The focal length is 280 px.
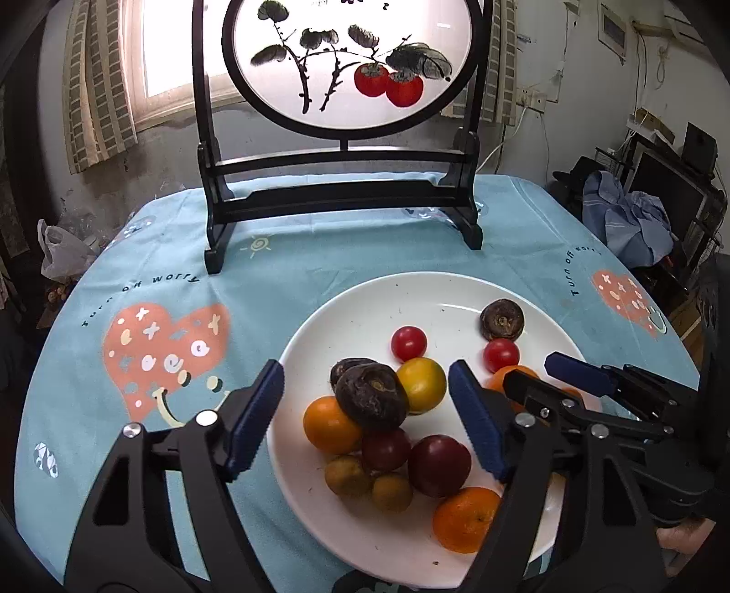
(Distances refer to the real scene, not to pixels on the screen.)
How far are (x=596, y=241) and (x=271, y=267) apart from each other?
549 millimetres

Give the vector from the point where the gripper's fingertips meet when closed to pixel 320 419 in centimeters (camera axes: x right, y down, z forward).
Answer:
(-2.6, 4.1, 1.9)

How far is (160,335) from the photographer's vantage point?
0.22 m

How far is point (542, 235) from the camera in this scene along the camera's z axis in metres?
0.38

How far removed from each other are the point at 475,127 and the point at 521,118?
859 mm

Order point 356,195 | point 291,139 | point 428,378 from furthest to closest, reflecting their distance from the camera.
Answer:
point 291,139, point 356,195, point 428,378

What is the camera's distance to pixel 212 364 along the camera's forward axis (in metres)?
0.21

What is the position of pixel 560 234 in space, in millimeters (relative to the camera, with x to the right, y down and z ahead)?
(327, -91, 381)

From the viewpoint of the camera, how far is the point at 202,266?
1.000ft

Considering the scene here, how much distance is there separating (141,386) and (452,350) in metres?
0.28

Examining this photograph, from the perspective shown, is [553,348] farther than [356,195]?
No

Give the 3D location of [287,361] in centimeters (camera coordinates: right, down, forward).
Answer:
(-5.4, 5.0, 18.6)

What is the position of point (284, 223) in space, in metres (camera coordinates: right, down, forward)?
(-0.114, -0.092, 0.378)

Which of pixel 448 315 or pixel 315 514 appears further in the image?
pixel 448 315

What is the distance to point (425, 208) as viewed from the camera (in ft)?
1.44

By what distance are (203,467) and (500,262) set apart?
14.31 inches

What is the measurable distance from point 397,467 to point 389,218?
33.6 centimetres

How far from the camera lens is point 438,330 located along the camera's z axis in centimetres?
24.6

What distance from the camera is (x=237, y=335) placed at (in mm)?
230

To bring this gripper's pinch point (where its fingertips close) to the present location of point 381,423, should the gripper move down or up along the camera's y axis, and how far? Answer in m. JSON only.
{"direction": "down", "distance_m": 0.039}

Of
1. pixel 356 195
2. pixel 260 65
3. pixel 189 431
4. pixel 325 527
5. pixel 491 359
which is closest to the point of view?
pixel 189 431

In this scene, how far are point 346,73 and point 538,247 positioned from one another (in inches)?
13.75

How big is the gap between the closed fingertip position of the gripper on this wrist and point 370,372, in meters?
0.03

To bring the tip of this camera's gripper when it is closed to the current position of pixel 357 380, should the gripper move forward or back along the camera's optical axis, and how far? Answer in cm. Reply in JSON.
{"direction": "forward", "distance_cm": 2.1}

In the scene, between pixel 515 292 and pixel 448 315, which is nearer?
pixel 448 315

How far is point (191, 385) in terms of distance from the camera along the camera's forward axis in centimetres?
19.2

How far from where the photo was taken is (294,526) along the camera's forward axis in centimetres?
12.6
